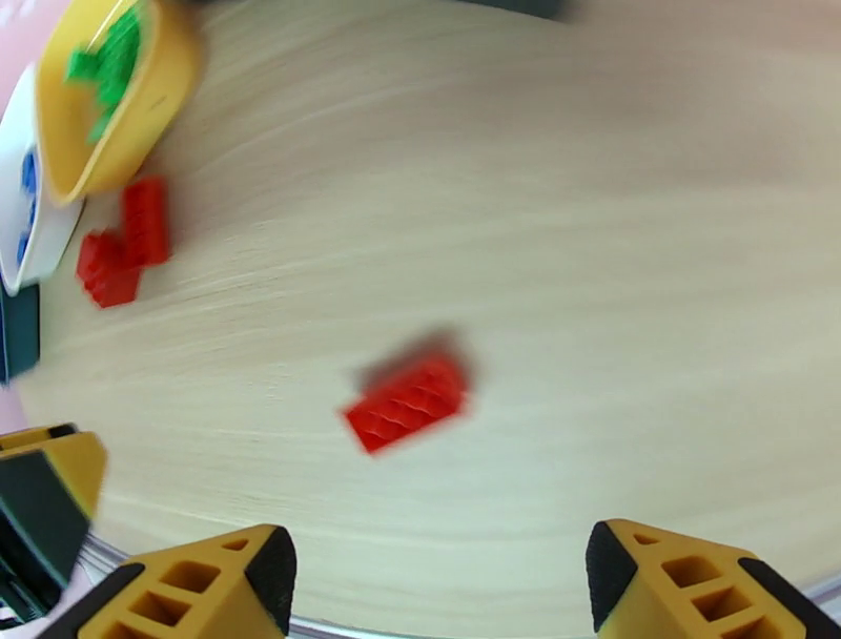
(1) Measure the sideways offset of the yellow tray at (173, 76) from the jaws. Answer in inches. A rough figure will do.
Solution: 7 in to the left.
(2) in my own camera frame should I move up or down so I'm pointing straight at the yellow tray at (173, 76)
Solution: Up.
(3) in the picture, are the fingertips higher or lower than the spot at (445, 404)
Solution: Lower.
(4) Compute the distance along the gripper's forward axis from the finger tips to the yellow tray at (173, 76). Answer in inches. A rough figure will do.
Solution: 8 in.
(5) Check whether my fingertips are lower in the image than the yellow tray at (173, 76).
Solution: Yes.
